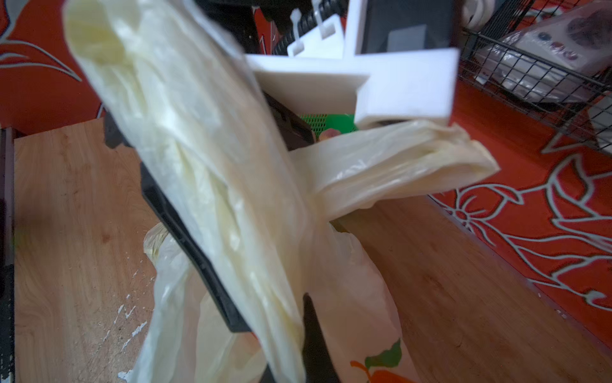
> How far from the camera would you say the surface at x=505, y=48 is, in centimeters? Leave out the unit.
22.3
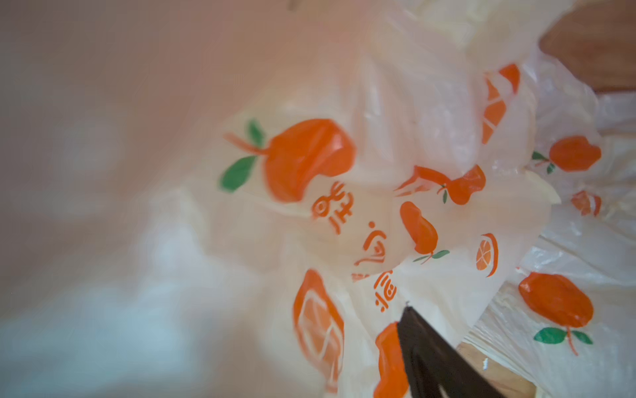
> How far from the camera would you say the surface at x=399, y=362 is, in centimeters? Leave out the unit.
16.1
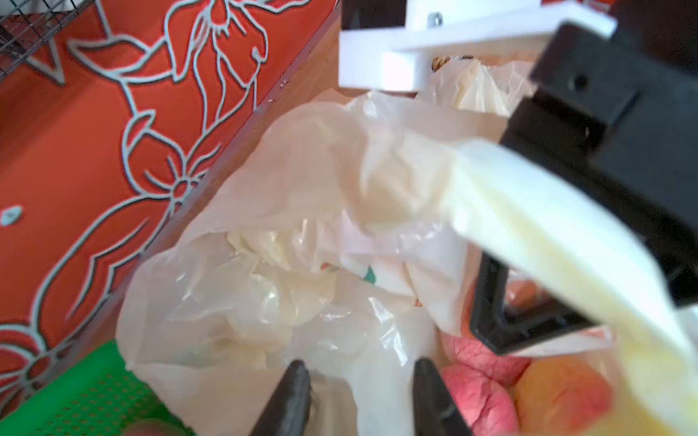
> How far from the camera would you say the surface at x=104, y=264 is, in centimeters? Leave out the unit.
45.3
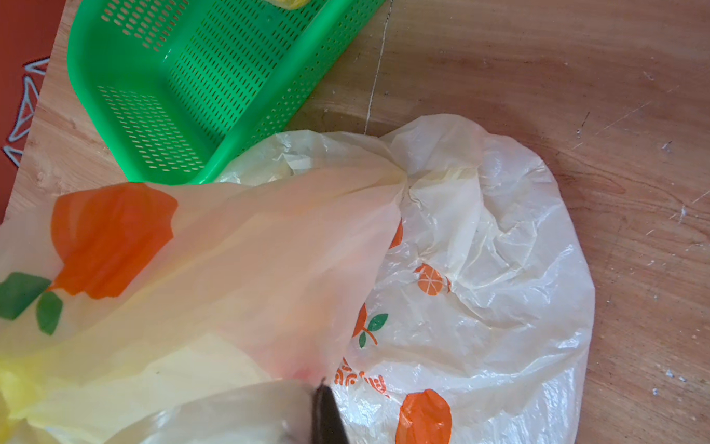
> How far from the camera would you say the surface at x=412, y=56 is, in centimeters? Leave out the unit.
32.6
